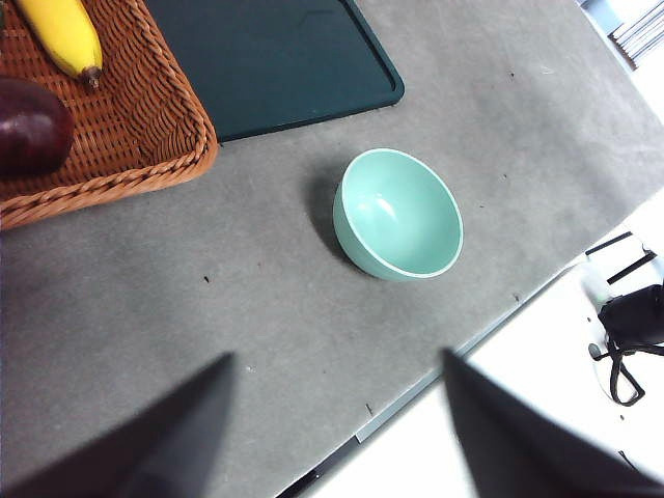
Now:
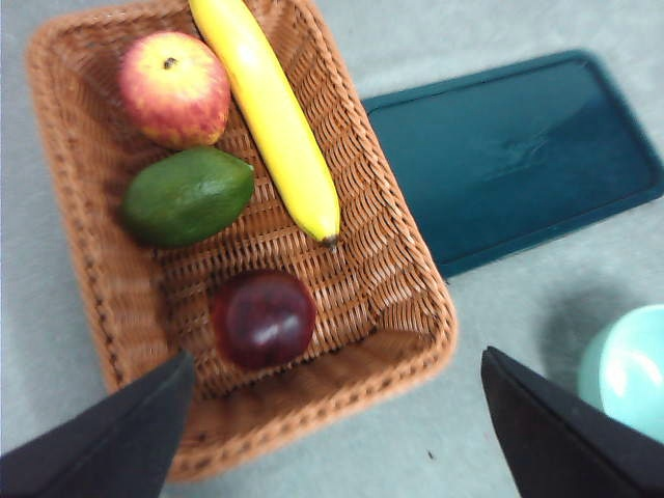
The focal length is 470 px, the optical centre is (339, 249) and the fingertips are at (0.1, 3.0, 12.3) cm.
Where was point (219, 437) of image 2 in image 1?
out of view
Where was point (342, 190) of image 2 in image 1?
[107, 43]
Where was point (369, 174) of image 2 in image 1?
[131, 19]
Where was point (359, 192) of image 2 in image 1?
[122, 40]
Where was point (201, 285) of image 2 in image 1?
out of view
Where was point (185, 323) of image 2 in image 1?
out of view
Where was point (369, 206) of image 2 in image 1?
[133, 50]
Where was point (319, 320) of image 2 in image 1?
[84, 158]
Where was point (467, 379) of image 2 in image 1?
[241, 220]
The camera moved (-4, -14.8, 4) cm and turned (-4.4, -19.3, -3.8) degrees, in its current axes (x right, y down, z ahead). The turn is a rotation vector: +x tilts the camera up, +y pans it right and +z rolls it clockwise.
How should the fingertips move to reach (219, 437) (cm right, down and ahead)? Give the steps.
Match in image 1: out of view, so can't triangulate
Depth ≈ 24.9 cm
Right of the camera = (x − centre x) × depth / focal length = (219 − 339) × 24.9 / 470 = -6.4 cm
Down from the camera = (y − centre y) × depth / focal length = (437 − 249) × 24.9 / 470 = 10.0 cm
Offset = (right, down, depth) − fingertips = (-6.4, 10.0, 24.9) − (0.1, 3.0, 12.3) = (-6.5, 7.0, 12.6) cm
Would closing now pinch that exact spot? no
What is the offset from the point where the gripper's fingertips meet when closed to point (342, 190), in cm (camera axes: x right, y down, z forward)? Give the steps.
Match in image 1: (107, 43)
Lens distortion: small
With the camera's turn undone = (107, 43) rotated by (4.4, 19.3, 3.8) degrees = (291, 11)
Shift in y = 11 − 190 = -179 px
Pixels from centre = 11 − 249 = -238 px
Depth = (focal length × move down − pixels from centre × move ahead) / shift = (470 × (-14.8) − (-238) × 4) / (-179) = (-6956 − (-952)) / (-179) = -6004 / (-179) = 33.5 cm
Right of the camera = (x − centre x) × depth / focal length = (342 − 339) × 33.5 / 470 = 0.2 cm
Down from the camera = (y − centre y) × depth / focal length = (190 − 249) × 33.5 / 470 = -4.2 cm
Offset = (right, down, depth) − fingertips = (0.2, -4.2, 33.5) − (0.1, 3.0, 12.3) = (0.1, -7.2, 21.2) cm
Would closing now pinch that exact spot? no
